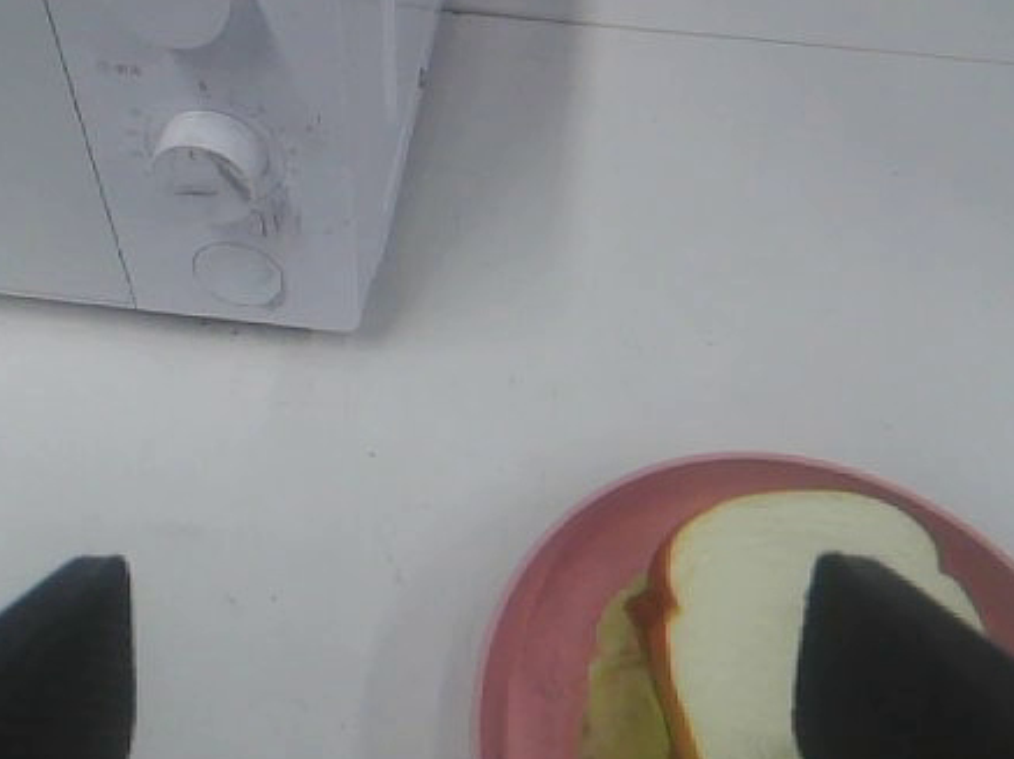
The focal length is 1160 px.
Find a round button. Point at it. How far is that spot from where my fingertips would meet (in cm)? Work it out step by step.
Where the fingertips would meet: pixel (471, 639), depth ≈ 12.0 cm
Round button: pixel (235, 272), depth ≈ 44.9 cm
Forward = object depth − fingertip depth = 44.9 − 12.0 = 32.9 cm
Right of the fingertips ≈ -9.1 cm
Down from the fingertips ≈ -5.7 cm
Straight-line distance = √(forward² + right² + down²) = √(32.9² + (-9.1)² + (-5.7)²) = 34.6 cm
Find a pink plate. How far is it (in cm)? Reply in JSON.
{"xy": [588, 558], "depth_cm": 41.0}
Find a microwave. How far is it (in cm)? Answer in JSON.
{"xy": [77, 63], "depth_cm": 37.8}
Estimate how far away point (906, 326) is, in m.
0.508
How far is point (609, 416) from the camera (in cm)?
47.1
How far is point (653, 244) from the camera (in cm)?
53.2
